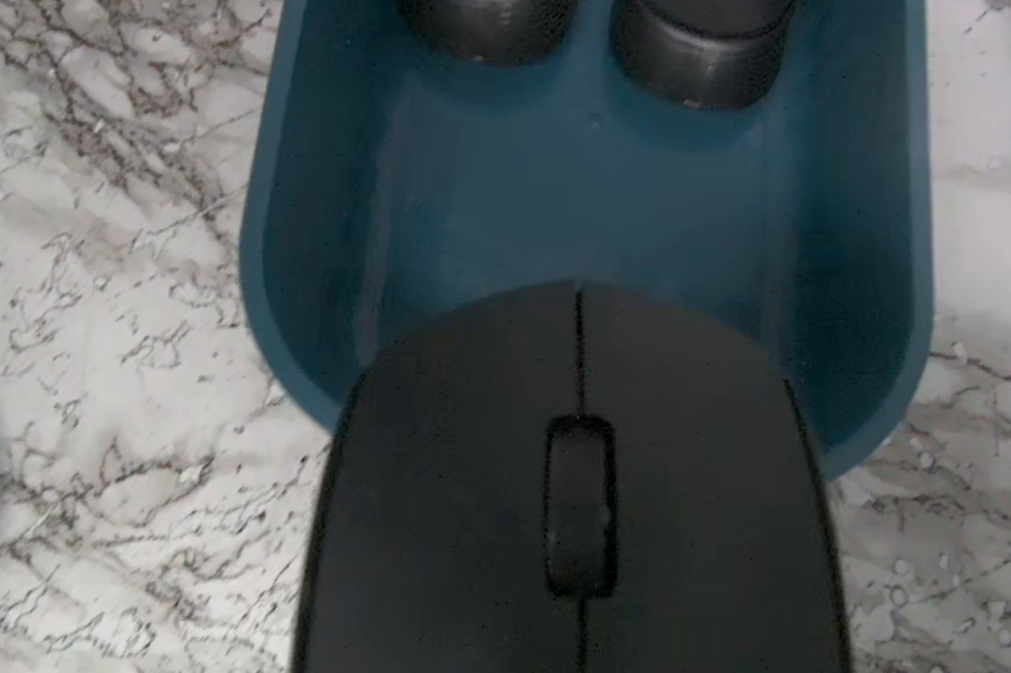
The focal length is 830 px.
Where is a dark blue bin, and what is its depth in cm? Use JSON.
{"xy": [443, 184], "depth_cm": 27.0}
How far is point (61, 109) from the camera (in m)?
0.273
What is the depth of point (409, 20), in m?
0.268
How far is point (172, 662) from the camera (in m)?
0.229
